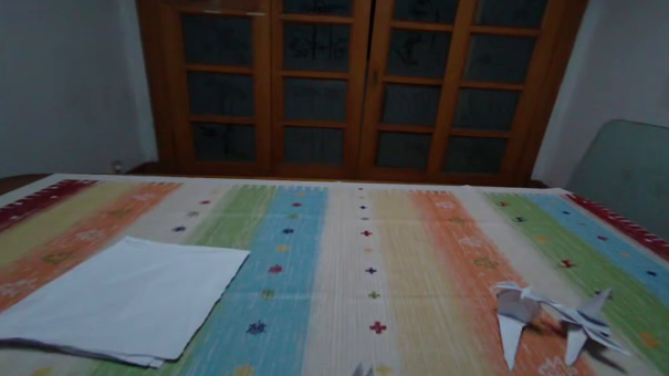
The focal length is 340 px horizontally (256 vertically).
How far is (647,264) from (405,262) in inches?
17.77

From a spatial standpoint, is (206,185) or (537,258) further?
(206,185)

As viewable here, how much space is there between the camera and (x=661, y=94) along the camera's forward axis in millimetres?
1392

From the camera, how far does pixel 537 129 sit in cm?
221.6

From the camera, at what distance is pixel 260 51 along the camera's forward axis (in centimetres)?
200.2

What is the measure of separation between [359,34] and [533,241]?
182.5cm

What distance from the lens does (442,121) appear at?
213.7 cm

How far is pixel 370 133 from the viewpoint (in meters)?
2.299

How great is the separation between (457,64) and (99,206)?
78.54 inches

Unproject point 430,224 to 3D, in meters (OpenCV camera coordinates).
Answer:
(0.202, 0.099, 0.733)

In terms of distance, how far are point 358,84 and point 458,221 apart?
1650 millimetres

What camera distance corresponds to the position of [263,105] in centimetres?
228.0

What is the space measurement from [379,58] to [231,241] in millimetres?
1822

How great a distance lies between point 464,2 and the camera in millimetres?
1691

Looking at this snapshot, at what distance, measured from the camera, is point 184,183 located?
90.9cm

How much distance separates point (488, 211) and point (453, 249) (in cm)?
20.8

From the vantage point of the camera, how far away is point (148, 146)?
2.580m

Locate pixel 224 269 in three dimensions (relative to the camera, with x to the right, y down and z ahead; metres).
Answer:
(-0.164, 0.159, 0.585)

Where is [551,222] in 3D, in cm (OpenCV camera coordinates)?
(48.5, 10.4, 75.4)
